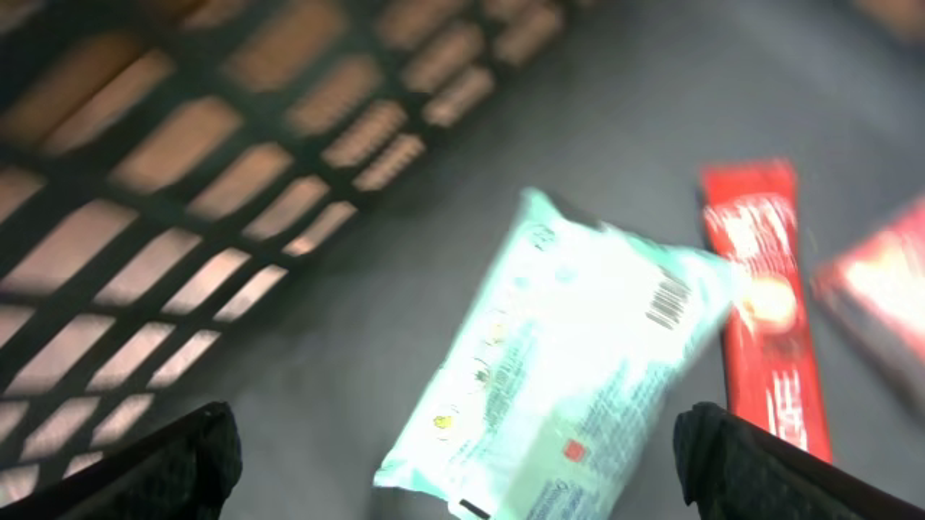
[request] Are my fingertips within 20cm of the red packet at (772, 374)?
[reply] yes
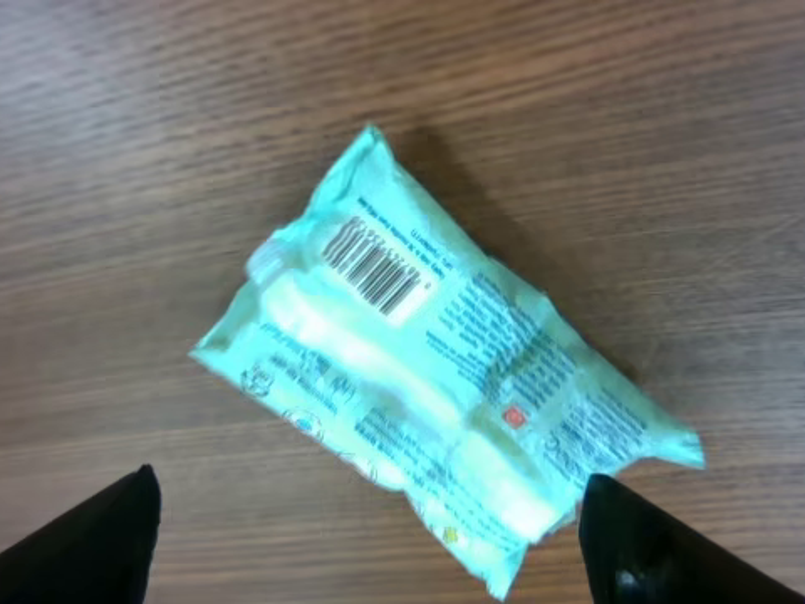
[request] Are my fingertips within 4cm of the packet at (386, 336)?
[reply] no
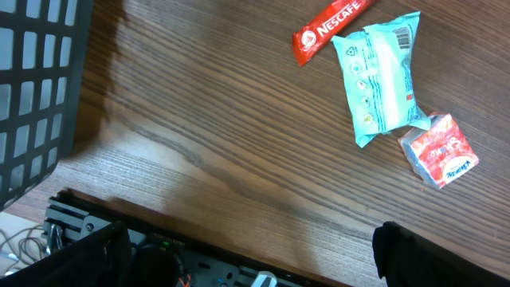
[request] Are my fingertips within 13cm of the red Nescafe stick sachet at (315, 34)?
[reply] no
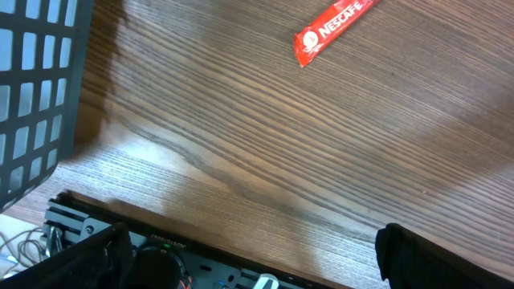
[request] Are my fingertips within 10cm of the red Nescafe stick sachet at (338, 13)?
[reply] no
